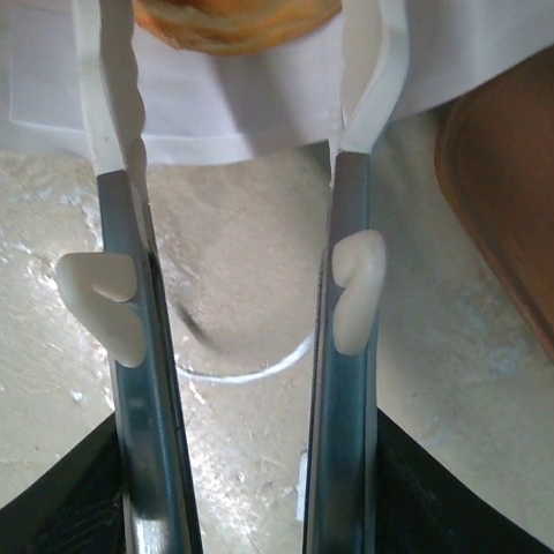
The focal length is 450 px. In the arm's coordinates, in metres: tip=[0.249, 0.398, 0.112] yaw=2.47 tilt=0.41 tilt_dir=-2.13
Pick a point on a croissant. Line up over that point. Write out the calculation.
Croissant: pixel (233, 21)
Going straight down, the gripper lands at: (258, 331)
Error right in the picture ~ -0.008 m
Error up in the picture ~ 0.119 m
Picture right, in the arm's axes = (cos(yaw), sin(yaw)) = (cos(2.47), sin(2.47)) = (-0.783, 0.622)
Picture up, in the arm's axes = (-sin(yaw), cos(yaw)) = (-0.622, -0.783)
Move = error right * picture right + error up * picture up = -0.008 * (-0.783, 0.622) + 0.119 * (-0.622, -0.783) = (-0.068, -0.098) m
Target = tip + move = (0.249, 0.398) + (-0.068, -0.098) = (0.181, 0.300) m
Distance to move = sqrt((-0.068)**2 + (-0.098)**2) = 0.119 m
Lined up before moving (within 0.02 m)? 0.119 >= 0.02, so no
